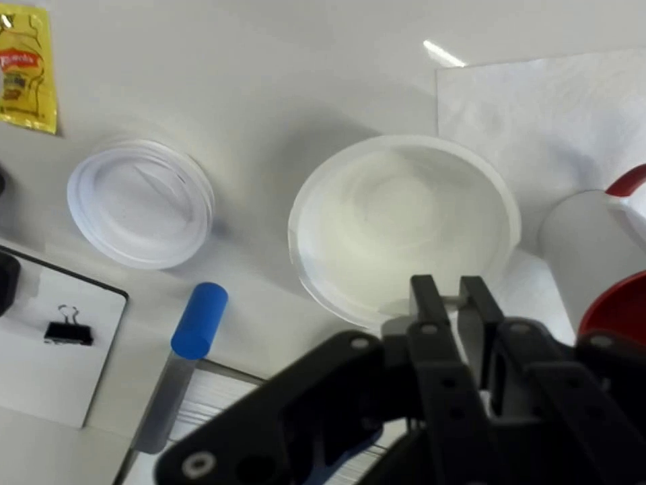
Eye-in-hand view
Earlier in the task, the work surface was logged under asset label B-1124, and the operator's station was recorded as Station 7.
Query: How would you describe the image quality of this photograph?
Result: The image is somewhat soft and low in detail, although the main objects remain recognisable.
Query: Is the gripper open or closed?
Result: The gripper's fingers appear to be nearly closed, with only a narrow gap between them.
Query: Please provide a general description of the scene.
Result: A dark robotic gripper extends over a pale work surface, with its fingertips near a white bowl. Around the bowl are a white round lid-like item, a yellow packet, a blue cylindrical object, a white board with a black binder clip, and a white paper sheet or napkin. A white mug with a red interior and handle is at the right edge.
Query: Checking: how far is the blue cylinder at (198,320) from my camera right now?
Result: About 15.1 inches.
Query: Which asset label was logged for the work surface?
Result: Asset label B-1124.
